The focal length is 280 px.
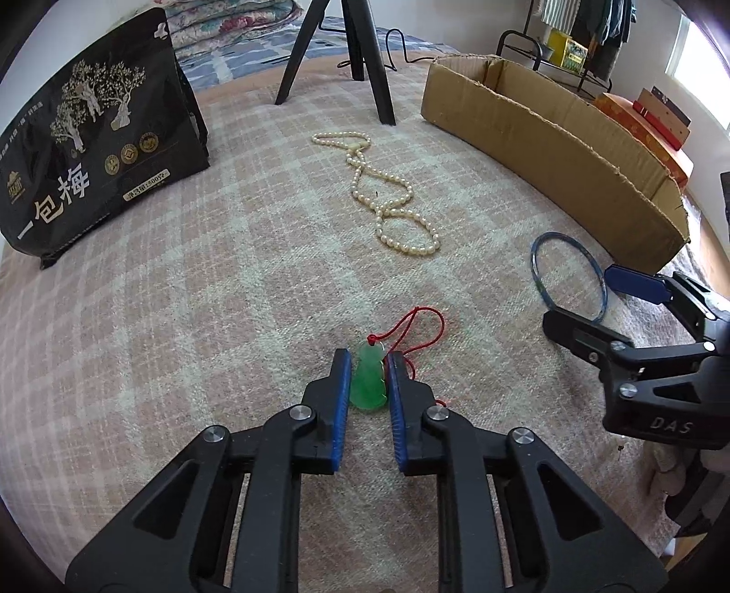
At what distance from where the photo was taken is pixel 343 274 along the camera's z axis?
0.468ft

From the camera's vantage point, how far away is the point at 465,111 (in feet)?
0.608

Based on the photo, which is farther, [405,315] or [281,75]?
[281,75]

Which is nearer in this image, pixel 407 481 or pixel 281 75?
pixel 407 481

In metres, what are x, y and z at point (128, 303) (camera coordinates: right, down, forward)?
(-0.147, 0.010, 0.128)

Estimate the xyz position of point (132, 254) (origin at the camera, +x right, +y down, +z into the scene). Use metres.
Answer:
(-0.164, -0.023, 0.145)

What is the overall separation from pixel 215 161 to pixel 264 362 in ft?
0.582

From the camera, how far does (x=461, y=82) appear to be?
0.167 m

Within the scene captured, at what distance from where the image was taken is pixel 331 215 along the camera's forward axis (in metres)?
0.163

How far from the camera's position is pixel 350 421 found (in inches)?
4.26

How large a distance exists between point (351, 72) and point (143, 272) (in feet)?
1.146

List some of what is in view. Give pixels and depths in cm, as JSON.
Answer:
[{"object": "green pendant", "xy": [367, 379], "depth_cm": 11.3}, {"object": "cardboard box", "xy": [548, 123], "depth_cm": 13.6}, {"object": "checked blanket", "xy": [228, 283], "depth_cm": 13.8}]

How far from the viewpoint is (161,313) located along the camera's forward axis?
12.7 cm

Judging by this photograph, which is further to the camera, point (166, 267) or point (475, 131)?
point (475, 131)

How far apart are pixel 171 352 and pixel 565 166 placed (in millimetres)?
273

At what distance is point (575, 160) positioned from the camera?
5.48 inches

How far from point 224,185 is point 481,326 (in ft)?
0.626

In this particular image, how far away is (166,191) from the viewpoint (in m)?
0.177
